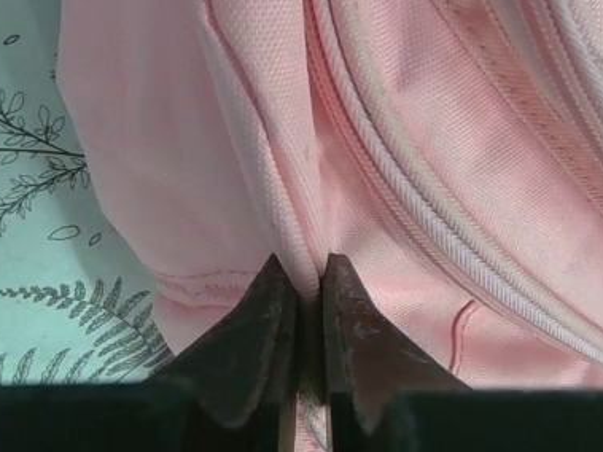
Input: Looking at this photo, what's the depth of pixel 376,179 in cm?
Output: 13.3 centimetres.
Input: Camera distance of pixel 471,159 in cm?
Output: 14.0 centimetres.
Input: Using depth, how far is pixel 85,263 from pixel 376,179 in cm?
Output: 10.1 centimetres.
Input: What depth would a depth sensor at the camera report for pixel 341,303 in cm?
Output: 10.9 centimetres.
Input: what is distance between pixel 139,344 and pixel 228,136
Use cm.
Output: 11.3 centimetres.
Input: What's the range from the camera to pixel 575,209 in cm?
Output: 15.5 centimetres.
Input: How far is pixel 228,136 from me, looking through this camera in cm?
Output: 12.5 centimetres.
